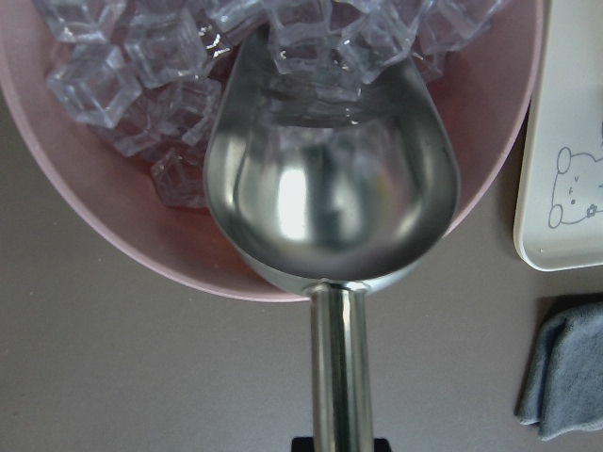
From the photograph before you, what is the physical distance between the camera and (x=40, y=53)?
0.154 metres

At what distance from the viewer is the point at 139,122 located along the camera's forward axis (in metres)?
0.190

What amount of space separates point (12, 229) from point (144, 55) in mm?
131

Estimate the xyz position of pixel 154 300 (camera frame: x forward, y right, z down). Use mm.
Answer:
(263, -90, 46)

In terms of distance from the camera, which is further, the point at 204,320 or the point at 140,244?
the point at 204,320

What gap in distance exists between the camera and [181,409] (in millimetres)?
287

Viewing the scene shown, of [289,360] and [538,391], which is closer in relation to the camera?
[289,360]

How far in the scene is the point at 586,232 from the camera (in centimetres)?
33.4

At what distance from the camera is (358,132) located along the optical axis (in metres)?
0.141

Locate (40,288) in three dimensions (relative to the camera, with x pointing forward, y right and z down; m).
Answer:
(0.244, -0.147, 0.036)

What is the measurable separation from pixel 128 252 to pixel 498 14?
18.0 centimetres

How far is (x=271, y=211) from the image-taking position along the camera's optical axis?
13.6 cm

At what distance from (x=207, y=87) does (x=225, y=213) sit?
72mm

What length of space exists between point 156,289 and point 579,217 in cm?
30.8

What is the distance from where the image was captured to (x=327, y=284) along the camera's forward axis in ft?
0.396

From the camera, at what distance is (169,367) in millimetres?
277

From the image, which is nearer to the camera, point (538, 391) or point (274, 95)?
point (274, 95)

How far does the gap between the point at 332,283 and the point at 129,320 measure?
18.6cm

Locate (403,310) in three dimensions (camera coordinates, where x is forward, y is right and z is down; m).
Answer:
(0.313, 0.073, 0.062)

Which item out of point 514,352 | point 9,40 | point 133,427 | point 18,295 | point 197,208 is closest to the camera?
point 9,40

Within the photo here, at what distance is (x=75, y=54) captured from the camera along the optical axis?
16.6 cm

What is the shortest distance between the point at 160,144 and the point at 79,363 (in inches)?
5.96

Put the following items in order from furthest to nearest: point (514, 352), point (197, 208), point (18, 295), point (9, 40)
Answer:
point (514, 352) > point (18, 295) > point (197, 208) > point (9, 40)
